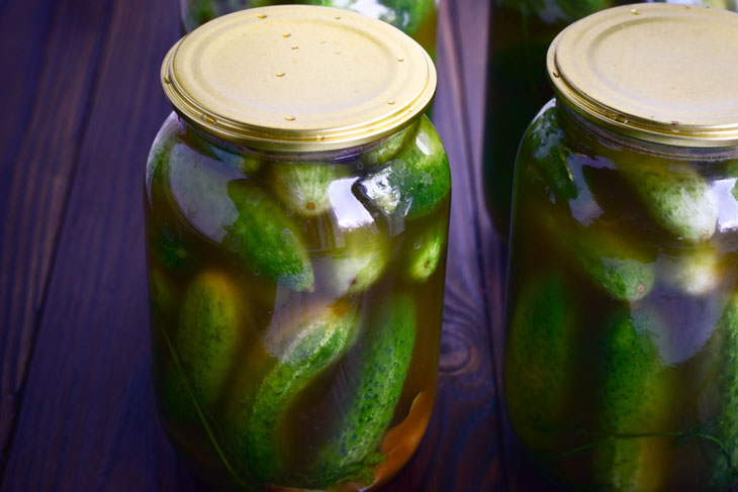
physical length of the gold metal lid at (299, 78):
0.086m
estimated depth of the gold metal lid at (299, 78):
0.489m
